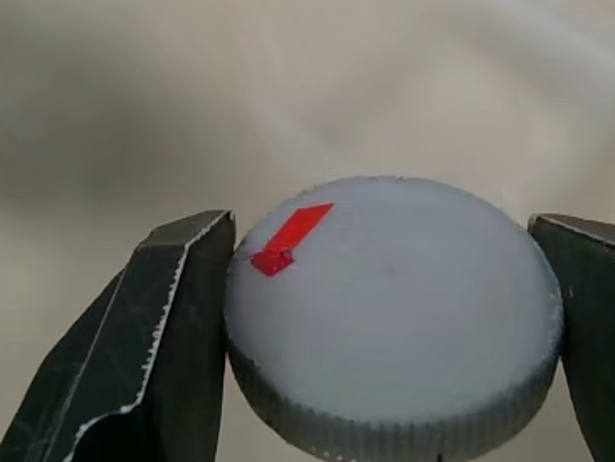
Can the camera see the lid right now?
yes
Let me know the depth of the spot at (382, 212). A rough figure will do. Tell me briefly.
Around 10 cm.
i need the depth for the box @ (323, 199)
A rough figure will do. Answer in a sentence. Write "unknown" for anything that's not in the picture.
unknown
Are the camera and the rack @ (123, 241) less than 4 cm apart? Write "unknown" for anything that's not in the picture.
unknown
